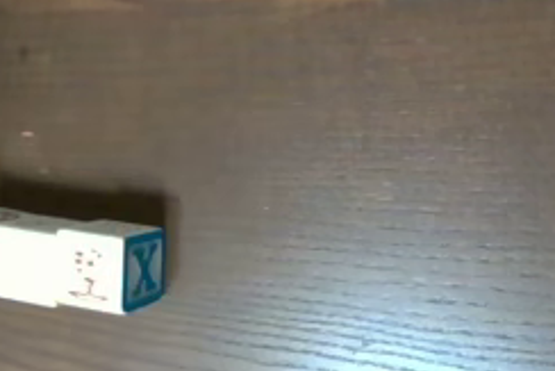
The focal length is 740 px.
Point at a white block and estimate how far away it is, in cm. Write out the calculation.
Pixel: (112, 251)
Edges: (60, 267), (162, 267)
Size in the image = 162 - 60 = 102 px
Physical size ~ 3.9 cm
Depth = focal length * physical size / size in the image = 740 * 3.9 / 102 = 28.3 cm
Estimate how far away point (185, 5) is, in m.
0.29
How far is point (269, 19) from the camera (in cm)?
28.1
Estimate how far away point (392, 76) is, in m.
0.27
